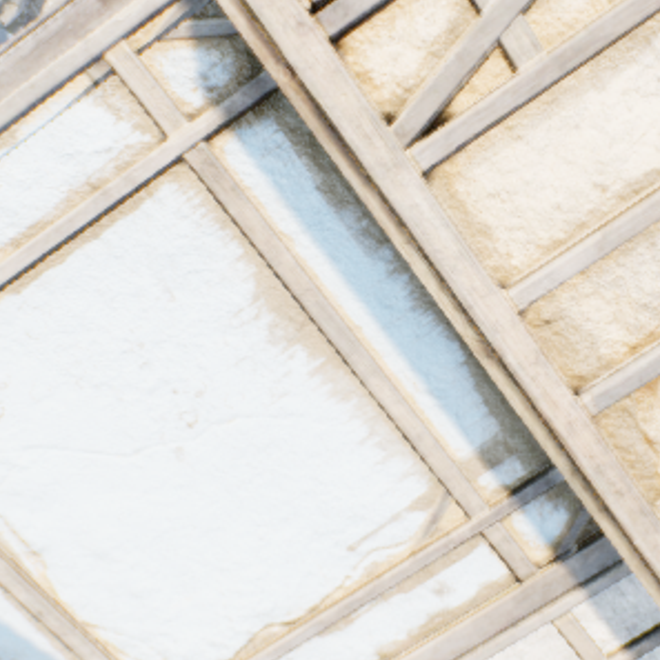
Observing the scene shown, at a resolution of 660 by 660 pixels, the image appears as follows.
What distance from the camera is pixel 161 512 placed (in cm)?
329

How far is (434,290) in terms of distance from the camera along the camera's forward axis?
2.26m

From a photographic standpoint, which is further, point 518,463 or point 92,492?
point 92,492

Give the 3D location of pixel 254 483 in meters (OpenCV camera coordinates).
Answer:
(-0.29, 0.64, 3.20)

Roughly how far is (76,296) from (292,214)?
2.96ft

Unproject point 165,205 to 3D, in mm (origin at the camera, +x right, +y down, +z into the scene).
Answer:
(-593, -480, 2828)

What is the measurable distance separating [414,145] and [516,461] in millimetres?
1581

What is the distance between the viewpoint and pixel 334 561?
3291 mm

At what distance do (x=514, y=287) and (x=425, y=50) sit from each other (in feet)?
2.48

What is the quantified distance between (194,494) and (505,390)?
1.53 m

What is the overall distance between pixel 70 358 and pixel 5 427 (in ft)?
1.36

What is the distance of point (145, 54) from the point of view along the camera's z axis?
2647mm

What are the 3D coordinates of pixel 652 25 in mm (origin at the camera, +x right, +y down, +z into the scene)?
(924, -877, 1856)

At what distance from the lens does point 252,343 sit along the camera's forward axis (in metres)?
2.98

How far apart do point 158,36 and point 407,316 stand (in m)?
1.37

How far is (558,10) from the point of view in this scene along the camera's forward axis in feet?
6.17

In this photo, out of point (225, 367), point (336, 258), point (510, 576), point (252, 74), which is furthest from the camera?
point (510, 576)

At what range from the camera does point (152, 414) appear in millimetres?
3138

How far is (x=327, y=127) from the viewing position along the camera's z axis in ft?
6.99

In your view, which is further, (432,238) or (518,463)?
(518,463)

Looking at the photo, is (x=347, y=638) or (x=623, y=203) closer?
(x=623, y=203)

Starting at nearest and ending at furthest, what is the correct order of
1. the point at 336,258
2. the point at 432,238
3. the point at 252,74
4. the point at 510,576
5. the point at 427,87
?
the point at 427,87
the point at 432,238
the point at 252,74
the point at 336,258
the point at 510,576

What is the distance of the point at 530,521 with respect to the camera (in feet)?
10.2
